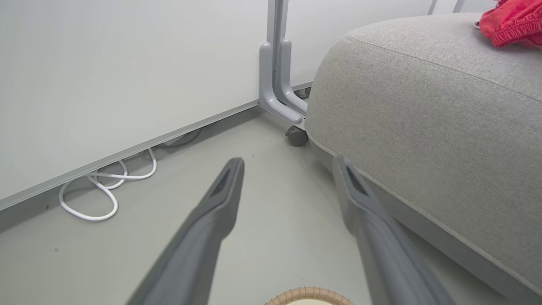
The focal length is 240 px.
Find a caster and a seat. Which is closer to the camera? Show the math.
Caster: at (297, 136), depth ≈ 68.2 cm
Seat: at (446, 125), depth ≈ 31.5 cm
Depths: 31.5 < 68.2
Closer: seat
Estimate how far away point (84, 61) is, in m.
0.372
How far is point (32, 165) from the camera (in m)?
0.384
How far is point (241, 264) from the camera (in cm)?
41.8
